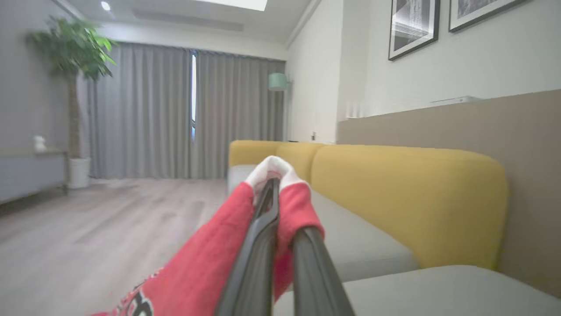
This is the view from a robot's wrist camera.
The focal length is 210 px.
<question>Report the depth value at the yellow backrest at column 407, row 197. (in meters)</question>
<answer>It's 0.804 meters away.</answer>
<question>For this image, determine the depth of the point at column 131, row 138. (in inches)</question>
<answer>Looks like 123.7 inches.</answer>
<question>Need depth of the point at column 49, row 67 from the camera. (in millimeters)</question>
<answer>Looks like 2222 millimeters.</answer>
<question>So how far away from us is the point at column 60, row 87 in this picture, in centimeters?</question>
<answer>239.8 centimeters or so.</answer>
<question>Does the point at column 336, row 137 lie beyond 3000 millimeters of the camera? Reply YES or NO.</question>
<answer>NO</answer>
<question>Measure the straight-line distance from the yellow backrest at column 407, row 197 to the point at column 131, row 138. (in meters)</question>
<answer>3.612 meters</answer>
